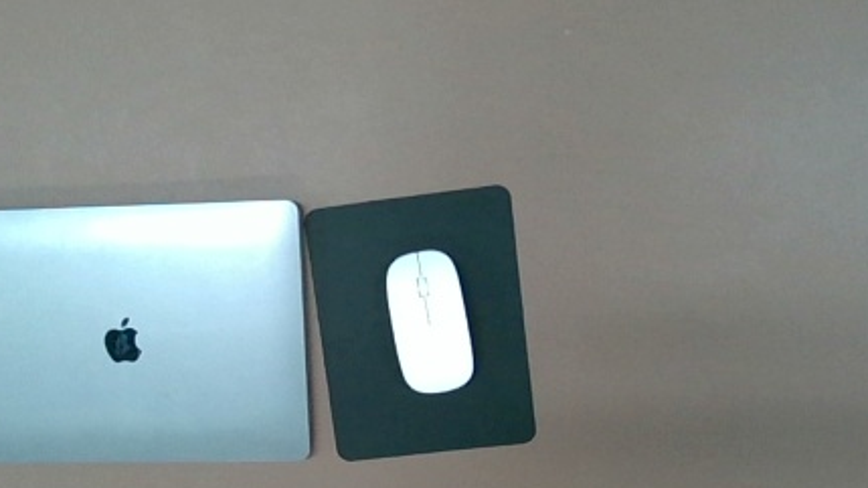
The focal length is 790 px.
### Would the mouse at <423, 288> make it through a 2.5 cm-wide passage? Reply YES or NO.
NO

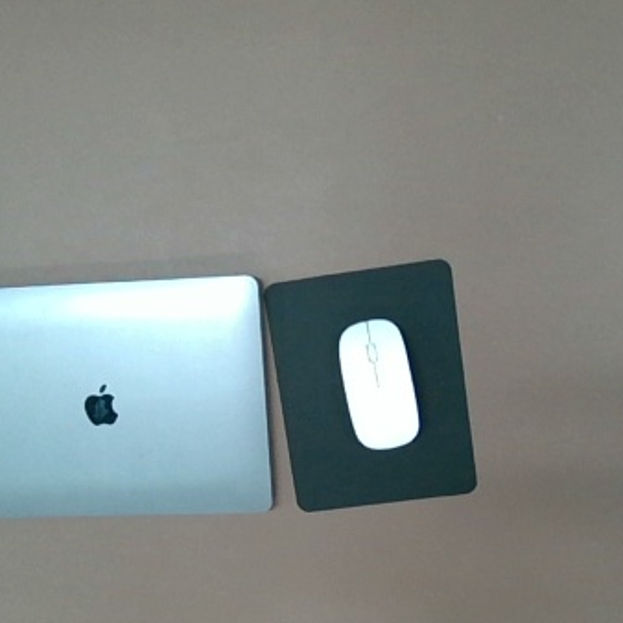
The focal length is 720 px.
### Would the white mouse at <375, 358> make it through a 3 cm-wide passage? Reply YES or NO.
NO

